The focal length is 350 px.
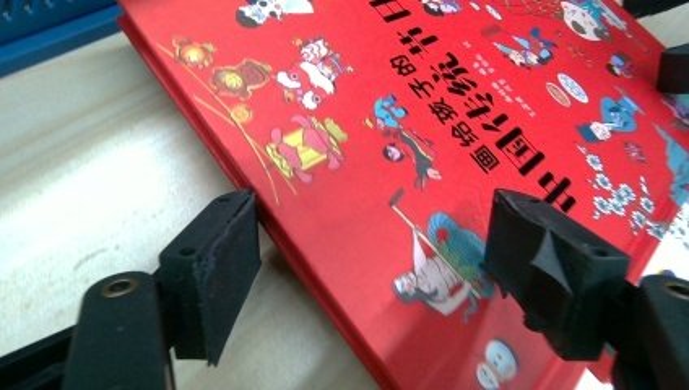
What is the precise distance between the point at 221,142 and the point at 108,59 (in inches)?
3.24

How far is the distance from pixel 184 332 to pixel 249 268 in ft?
0.077

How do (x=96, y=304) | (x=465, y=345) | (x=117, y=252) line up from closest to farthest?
(x=96, y=304)
(x=465, y=345)
(x=117, y=252)

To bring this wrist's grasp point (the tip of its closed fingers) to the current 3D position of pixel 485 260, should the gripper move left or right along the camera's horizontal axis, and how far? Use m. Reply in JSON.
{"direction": "right", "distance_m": 0.027}

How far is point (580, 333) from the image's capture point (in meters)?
0.065

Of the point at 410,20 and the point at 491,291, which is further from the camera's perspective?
the point at 410,20

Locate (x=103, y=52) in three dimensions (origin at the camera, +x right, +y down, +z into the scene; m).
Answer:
(-0.091, -0.054, 0.132)

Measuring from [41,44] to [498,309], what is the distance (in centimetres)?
16.7

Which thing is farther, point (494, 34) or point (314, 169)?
point (494, 34)

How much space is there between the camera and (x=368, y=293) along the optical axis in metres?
0.080

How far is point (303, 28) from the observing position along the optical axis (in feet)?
0.367

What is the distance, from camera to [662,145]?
0.155 m

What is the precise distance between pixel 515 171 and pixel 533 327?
5.2 cm

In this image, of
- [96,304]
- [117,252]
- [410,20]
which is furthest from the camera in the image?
[410,20]

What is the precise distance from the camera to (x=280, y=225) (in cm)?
8.2

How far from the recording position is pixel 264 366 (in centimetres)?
9.9

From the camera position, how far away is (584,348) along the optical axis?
0.066 metres

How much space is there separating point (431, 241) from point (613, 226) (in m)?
0.069

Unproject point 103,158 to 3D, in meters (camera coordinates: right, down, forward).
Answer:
(-0.078, -0.012, 0.114)

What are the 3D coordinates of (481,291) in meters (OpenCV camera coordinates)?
(0.034, 0.024, 0.087)

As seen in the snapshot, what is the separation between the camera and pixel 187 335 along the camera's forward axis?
0.063 metres

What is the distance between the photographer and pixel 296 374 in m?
0.101

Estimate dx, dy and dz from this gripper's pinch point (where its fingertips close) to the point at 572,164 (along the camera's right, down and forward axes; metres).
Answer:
(0.076, -0.019, 0.017)

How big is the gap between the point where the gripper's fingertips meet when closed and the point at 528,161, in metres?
0.054

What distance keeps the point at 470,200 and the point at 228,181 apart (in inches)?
3.11

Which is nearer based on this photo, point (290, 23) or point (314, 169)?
point (314, 169)

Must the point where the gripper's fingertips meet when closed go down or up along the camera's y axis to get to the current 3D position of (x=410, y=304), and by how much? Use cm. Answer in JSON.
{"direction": "down", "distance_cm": 1.8}
